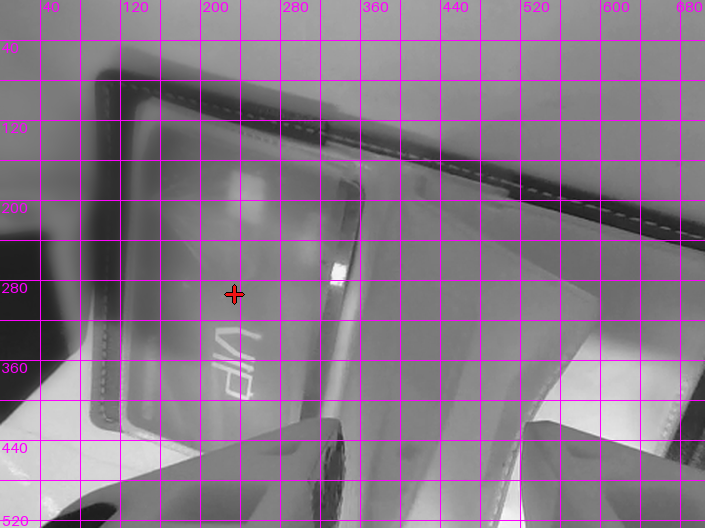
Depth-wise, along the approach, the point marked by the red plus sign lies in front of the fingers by two inches.
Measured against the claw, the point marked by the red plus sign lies left.
